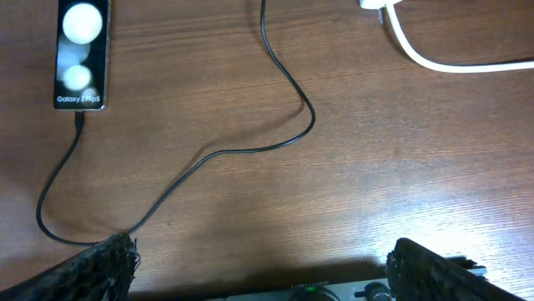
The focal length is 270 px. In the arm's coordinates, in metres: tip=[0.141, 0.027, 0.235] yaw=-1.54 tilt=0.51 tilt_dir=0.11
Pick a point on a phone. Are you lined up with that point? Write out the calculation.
Phone: pixel (84, 17)
Going straight down, the gripper lands at: (275, 194)
Error right in the image ~ -0.258 m
Error up in the image ~ 0.237 m
Image right, in the arm's axes = (cos(yaw), sin(yaw)) = (cos(-1.54), sin(-1.54)) = (0.031, -1.000)
Image up, in the arm's axes = (-sin(yaw), cos(yaw)) = (1.000, 0.031)
Move = error right * image right + error up * image up = -0.258 * (0.031, -1.000) + 0.237 * (1.000, 0.031) = (0.229, 0.265) m
Target = tip + move = (0.141, 0.027) + (0.229, 0.265) = (0.370, 0.292) m
Distance to move = sqrt(0.229**2 + 0.265**2) = 0.350 m
Lined up (within 0.02 m)? 0.350 >= 0.02, so no
